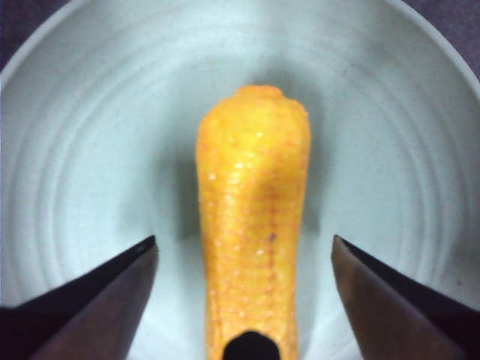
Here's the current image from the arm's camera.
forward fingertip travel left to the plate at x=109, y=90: 1 in
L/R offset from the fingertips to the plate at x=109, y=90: left by 2 in
